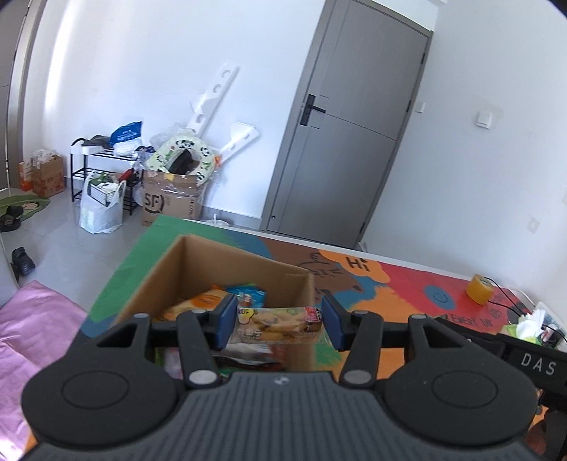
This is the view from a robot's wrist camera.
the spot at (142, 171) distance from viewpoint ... 1.5 m
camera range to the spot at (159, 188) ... 1.5 m
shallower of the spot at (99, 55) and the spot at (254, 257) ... The spot at (254, 257)
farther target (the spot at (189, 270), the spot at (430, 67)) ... The spot at (430, 67)
